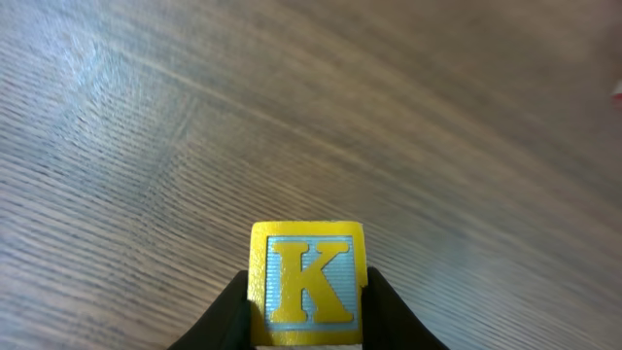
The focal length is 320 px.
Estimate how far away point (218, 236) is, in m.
0.123
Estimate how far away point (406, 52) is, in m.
0.140
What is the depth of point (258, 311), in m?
0.079
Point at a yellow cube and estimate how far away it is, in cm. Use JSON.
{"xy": [307, 265], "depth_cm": 8.3}
